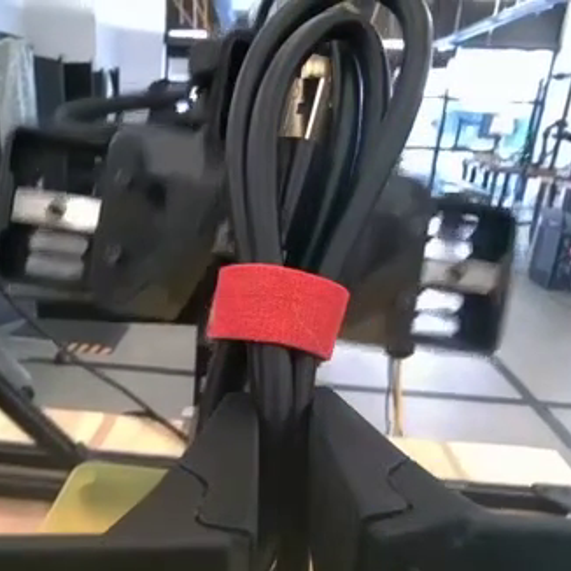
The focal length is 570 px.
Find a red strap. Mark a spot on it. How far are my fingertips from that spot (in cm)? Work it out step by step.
Where the fingertips would meet: pixel (272, 415), depth ≈ 10.9 cm
Red strap: pixel (277, 307), depth ≈ 9.6 cm
Ahead = object depth - fingertip depth = 9.6 - 10.9 = -1.3 cm
Right of the fingertips ≈ 0.0 cm
Down from the fingertips ≈ -2.0 cm
Distance = √(ahead² + right² + down²) = √((-1.3)² + 0.0² + (-2.0)²) = 2.4 cm
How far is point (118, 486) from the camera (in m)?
0.539
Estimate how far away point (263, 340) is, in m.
0.096
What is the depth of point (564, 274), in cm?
445.6
